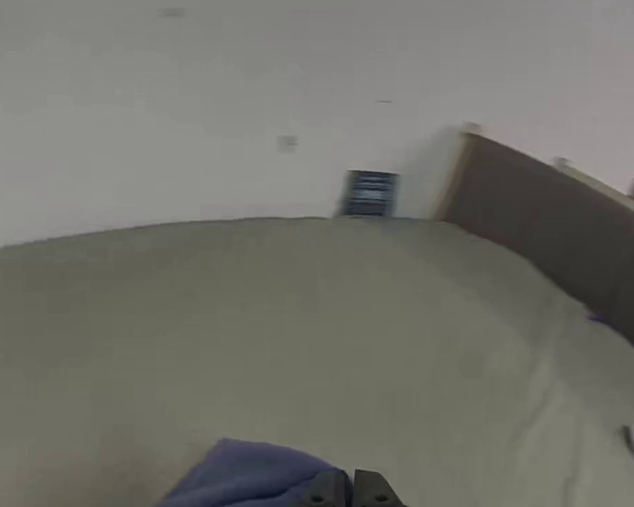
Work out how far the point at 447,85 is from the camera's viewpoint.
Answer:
42 inches
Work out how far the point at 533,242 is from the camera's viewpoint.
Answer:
40 inches
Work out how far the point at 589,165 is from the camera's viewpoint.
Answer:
62 inches
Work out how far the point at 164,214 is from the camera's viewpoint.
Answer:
36 inches
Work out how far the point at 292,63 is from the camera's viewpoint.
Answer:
34 inches
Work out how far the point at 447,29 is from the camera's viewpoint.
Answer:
38 inches
